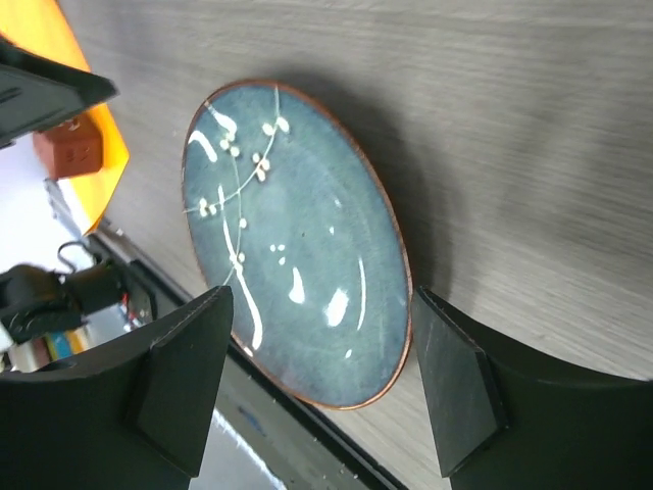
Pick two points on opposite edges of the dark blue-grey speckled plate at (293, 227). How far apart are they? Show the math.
Actual size ~ 19.7 cm
Edge pixels: (223, 87), (374, 399)
Size in pixels = sqrt((374 - 223)**2 + (399 - 87)**2) = 347 px
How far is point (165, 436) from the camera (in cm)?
8.8
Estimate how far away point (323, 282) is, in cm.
26.5
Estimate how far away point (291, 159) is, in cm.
24.0
